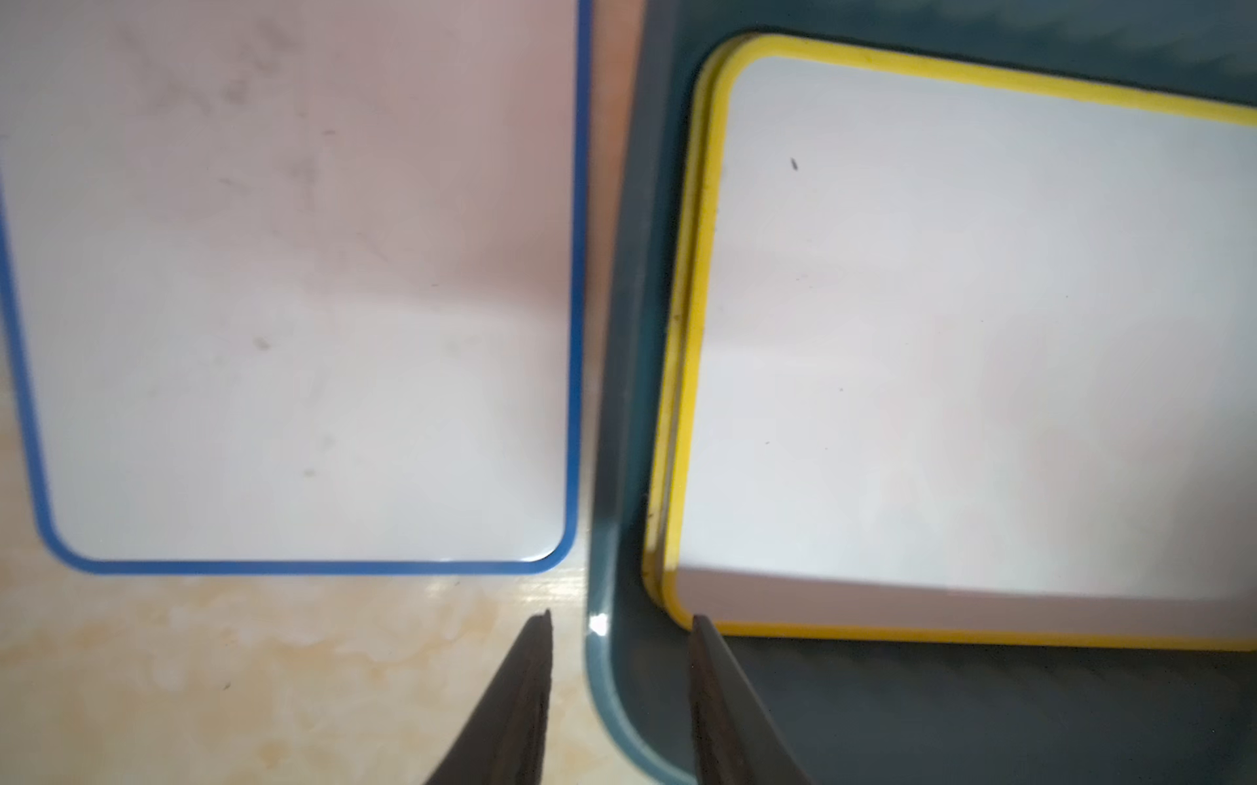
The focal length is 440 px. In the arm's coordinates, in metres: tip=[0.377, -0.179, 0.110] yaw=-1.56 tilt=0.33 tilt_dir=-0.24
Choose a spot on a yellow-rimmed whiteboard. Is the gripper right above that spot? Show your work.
Yellow-rimmed whiteboard: pixel (966, 448)
Going straight down, the gripper lands at: (612, 544)
Offset right in the image ≈ 0.150 m
Offset up in the image ≈ 0.011 m
Image right, in the arm's axes = (cos(yaw), sin(yaw)) = (cos(-1.56), sin(-1.56)) = (0.011, -1.000)
Image up, in the arm's axes = (-sin(yaw), cos(yaw)) = (1.000, 0.011)
Move = offset right × image right + offset up × image up = 0.150 × (0.011, -1.000) + 0.011 × (1.000, 0.011) = (0.013, -0.150) m
New position = tip + move = (0.377, -0.179) + (0.013, -0.150) = (0.390, -0.329) m
Length of the move = √(0.013² + (-0.150)²) = 0.151 m
Lined up (within 0.02 m)? 0.151 ≥ 0.02, so no
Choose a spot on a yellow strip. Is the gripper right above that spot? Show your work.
Yellow strip: pixel (761, 47)
Going straight down, the gripper lands at: (612, 544)
Offset right in the image ≈ 0.057 m
Offset up in the image ≈ 0.150 m
Image right, in the arm's axes = (cos(yaw), sin(yaw)) = (cos(-1.56), sin(-1.56)) = (0.011, -1.000)
Image up, in the arm's axes = (-sin(yaw), cos(yaw)) = (1.000, 0.011)
Move = offset right × image right + offset up × image up = 0.057 × (0.011, -1.000) + 0.150 × (1.000, 0.011) = (0.151, -0.055) m
New position = tip + move = (0.377, -0.179) + (0.151, -0.055) = (0.528, -0.234) m
Length of the move = √(0.151² + (-0.055)²) = 0.161 m
Lined up (within 0.02 m)? 0.161 ≥ 0.02, so no
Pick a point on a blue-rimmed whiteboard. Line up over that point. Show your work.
Blue-rimmed whiteboard: pixel (294, 238)
Going straight down, the gripper lands at: (612, 544)
Offset right in the image ≈ -0.115 m
Offset up in the image ≈ 0.091 m
Image right, in the arm's axes = (cos(yaw), sin(yaw)) = (cos(-1.56), sin(-1.56)) = (0.011, -1.000)
Image up, in the arm's axes = (-sin(yaw), cos(yaw)) = (1.000, 0.011)
Move = offset right × image right + offset up × image up = -0.115 × (0.011, -1.000) + 0.091 × (1.000, 0.011) = (0.090, 0.116) m
New position = tip + move = (0.377, -0.179) + (0.090, 0.116) = (0.467, -0.063) m
Length of the move = √(0.090² + 0.116²) = 0.147 m
Lined up already (within 0.02 m)? 0.147 ≥ 0.02, so no
